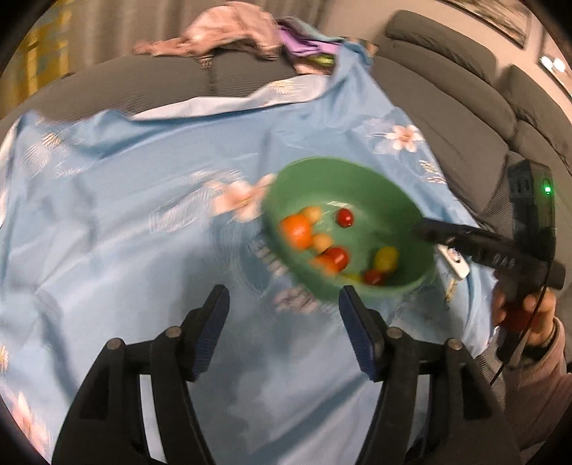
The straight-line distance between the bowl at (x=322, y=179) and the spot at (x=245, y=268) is 6.6 in.
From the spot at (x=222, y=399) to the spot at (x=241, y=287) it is 4.8 in.
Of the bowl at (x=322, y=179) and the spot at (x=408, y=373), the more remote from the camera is the bowl at (x=322, y=179).
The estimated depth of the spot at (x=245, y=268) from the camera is 9.4 in.
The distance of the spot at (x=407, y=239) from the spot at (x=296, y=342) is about 8.2 in.
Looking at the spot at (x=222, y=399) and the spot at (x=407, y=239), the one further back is the spot at (x=407, y=239).
